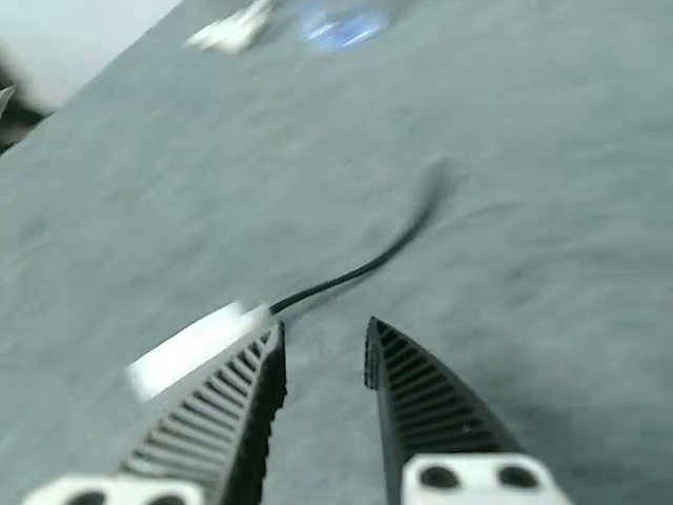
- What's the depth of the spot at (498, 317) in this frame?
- Close to 20.5cm.
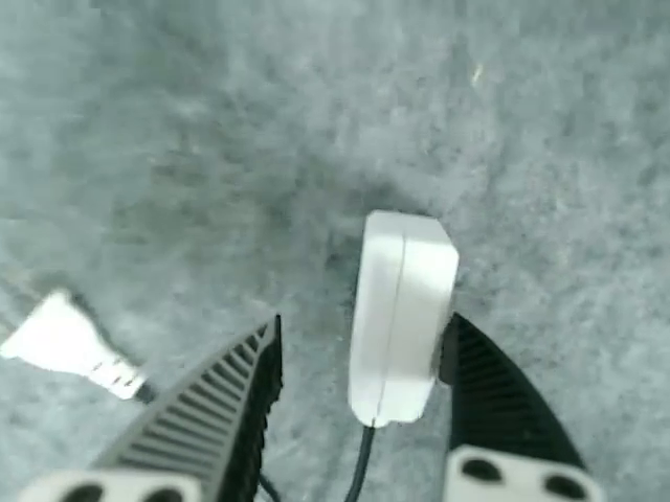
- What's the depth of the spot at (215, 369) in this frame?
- Close to 10.1cm.
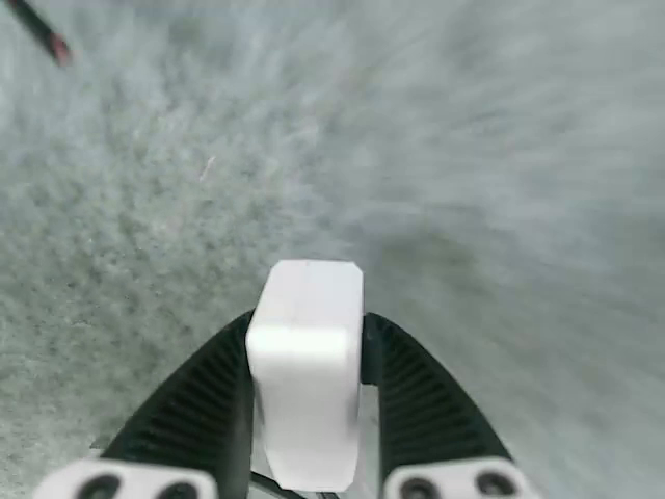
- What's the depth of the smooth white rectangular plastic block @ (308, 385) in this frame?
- Close to 10.7cm.
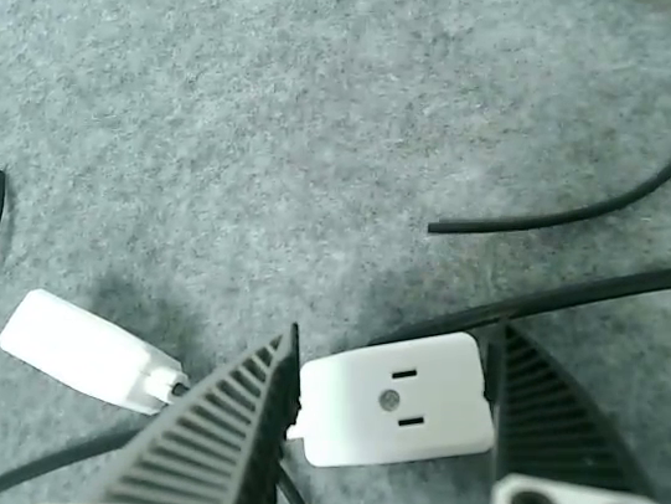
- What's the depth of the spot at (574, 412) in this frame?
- Close to 9.2cm.
